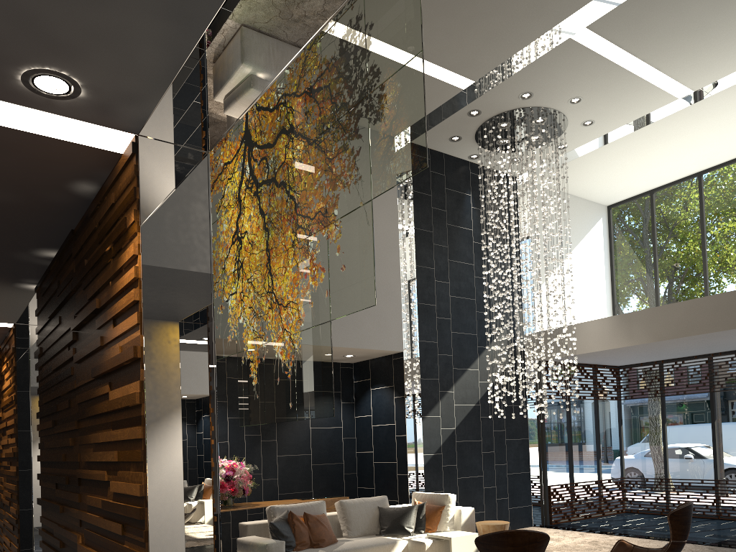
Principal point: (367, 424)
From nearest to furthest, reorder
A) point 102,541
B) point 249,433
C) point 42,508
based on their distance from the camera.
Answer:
point 102,541 < point 42,508 < point 249,433

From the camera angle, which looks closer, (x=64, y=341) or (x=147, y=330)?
(x=147, y=330)

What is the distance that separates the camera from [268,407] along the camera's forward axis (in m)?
4.33

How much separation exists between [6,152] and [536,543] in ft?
11.3

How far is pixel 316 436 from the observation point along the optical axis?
9513mm

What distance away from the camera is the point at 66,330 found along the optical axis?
378cm

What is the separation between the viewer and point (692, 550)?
7766mm

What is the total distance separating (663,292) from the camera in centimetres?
1117

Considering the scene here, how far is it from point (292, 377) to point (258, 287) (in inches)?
33.1

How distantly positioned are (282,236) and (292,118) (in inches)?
29.2

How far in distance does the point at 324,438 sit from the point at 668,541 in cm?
509

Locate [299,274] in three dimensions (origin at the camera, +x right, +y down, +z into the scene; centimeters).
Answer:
(-44, -96, 395)

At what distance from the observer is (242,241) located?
4.65 meters

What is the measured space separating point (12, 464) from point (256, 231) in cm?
386

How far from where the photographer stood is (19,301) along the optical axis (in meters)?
5.22

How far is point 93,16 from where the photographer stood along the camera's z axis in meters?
1.85

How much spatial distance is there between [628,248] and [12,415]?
418 inches

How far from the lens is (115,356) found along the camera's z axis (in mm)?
2744

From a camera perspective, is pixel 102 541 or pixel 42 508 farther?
pixel 42 508

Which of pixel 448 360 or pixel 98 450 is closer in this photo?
pixel 98 450

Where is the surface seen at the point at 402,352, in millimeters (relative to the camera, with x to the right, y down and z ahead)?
(502, -1042, 8925)

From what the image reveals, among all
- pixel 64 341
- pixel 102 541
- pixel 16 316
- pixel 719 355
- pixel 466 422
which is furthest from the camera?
pixel 719 355

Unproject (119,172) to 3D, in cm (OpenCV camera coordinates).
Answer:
(-109, -111, 272)
